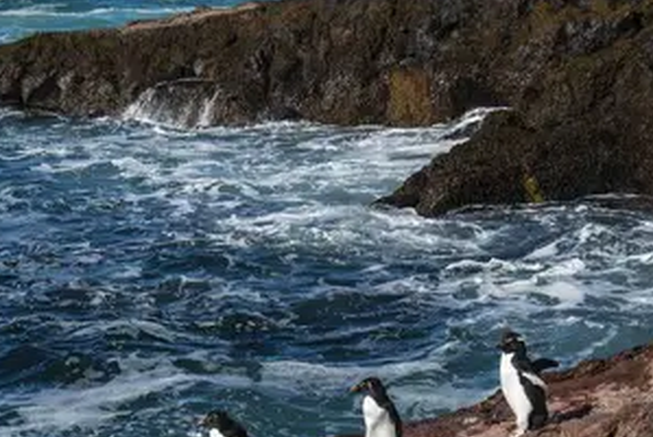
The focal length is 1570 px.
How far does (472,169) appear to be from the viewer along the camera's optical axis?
980 inches

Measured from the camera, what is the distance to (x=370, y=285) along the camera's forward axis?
2129 cm

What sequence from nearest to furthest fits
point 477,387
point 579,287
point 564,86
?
point 477,387 < point 579,287 < point 564,86

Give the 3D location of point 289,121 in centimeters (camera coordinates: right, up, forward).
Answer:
(-79, 207, 3373)

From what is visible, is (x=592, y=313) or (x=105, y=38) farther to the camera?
(x=105, y=38)

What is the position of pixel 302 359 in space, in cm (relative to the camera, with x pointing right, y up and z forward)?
(-28, -166, 1842)

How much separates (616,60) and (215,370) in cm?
1109

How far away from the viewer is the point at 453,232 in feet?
77.5

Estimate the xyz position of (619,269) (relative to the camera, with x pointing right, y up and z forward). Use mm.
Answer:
(3985, -698, 21341)

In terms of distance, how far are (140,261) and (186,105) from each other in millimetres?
11886

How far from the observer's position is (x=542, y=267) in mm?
21634

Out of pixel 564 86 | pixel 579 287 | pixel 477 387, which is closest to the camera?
pixel 477 387

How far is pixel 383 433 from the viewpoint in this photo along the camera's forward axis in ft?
33.8

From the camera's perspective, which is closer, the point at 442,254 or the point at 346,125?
the point at 442,254

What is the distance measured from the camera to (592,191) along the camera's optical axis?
81.4ft

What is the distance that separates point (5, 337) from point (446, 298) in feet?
18.6

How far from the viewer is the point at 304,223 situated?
82.4 feet

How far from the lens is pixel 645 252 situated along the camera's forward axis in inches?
867

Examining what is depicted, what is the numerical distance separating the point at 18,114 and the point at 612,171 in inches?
653

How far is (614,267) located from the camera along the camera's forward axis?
2144 cm

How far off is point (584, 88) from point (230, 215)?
6.22m

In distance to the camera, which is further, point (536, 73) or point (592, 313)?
point (536, 73)

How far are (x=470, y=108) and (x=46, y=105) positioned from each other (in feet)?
35.9
